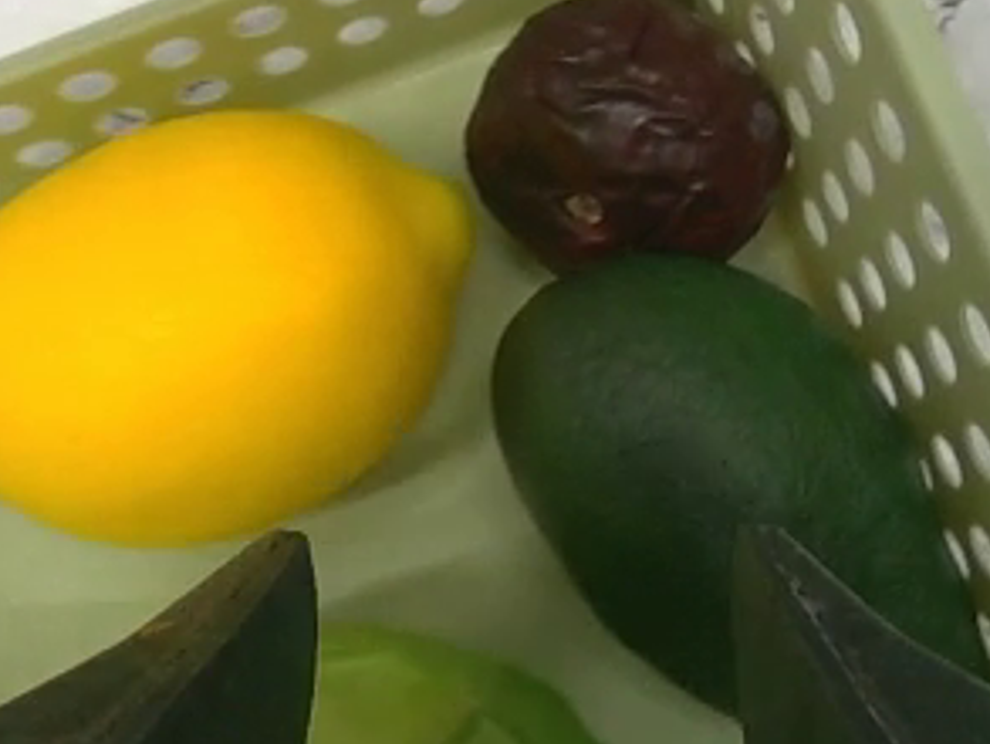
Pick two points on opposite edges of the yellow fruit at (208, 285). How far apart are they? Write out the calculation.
Real size ≈ 7.0 cm
Edges: (84, 536), (295, 112)
Size in pixels = √((295 - 84)² + (536 - 112)²) = 474 px
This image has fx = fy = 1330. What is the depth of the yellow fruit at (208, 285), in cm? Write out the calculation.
Distance = focal length · real size / size in pixels = 1330 · 7.0 / 474 = 19.6 cm
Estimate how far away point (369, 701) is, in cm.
17.4
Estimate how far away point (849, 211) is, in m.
0.203
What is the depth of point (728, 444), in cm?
18.6
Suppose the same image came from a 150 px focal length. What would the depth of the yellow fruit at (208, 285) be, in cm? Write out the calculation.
Distance = focal length · real size / size in pixels = 150 · 7.0 / 474 = 2.2 cm
